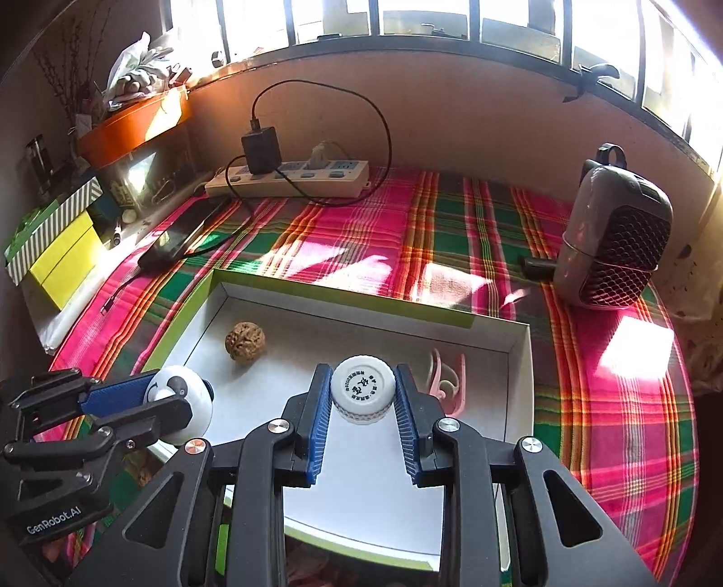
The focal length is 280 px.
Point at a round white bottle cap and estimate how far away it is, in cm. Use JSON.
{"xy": [362, 382], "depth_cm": 11.0}
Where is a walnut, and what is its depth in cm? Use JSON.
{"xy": [244, 341], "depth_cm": 17.6}
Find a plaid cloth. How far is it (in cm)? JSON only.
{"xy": [440, 239], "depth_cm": 27.5}
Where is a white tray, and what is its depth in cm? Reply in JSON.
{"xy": [397, 526], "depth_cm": 11.6}
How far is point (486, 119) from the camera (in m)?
0.304
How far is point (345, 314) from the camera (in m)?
0.198
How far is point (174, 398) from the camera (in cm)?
10.6
